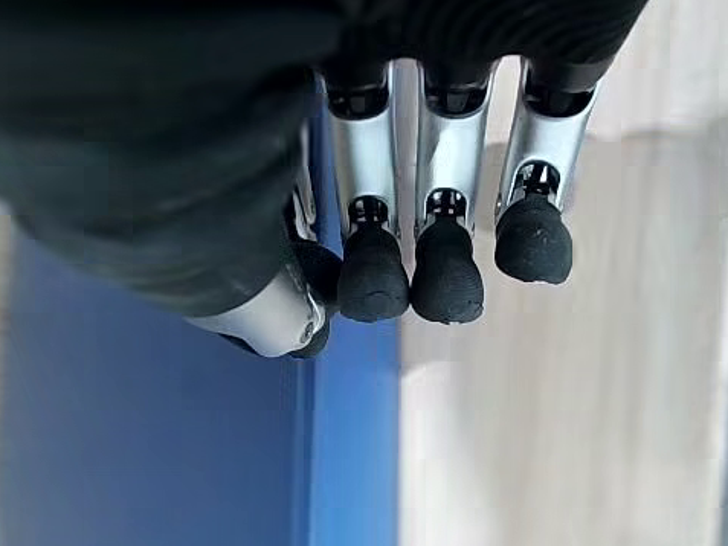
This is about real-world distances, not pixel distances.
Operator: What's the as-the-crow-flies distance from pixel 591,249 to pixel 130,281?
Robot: Straight-line distance, pixel 591,249 to pixel 130,281: 138 mm.
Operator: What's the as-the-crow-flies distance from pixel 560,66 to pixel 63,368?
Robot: Straight-line distance, pixel 560,66 to pixel 63,368: 220 mm.
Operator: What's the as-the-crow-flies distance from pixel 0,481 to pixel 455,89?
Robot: Straight-line distance, pixel 0,481 to pixel 455,89: 282 mm.
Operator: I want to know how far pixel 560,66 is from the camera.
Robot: The distance between the camera and pixel 560,66 comes out to 89 mm.
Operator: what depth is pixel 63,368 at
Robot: Relative to the camera, pixel 63,368 sits at a depth of 208 mm.
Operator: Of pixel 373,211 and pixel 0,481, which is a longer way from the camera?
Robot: Of pixel 373,211 and pixel 0,481, the one sitting further away is pixel 0,481.
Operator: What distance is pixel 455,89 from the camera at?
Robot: The distance between the camera and pixel 455,89 comes out to 99 mm.
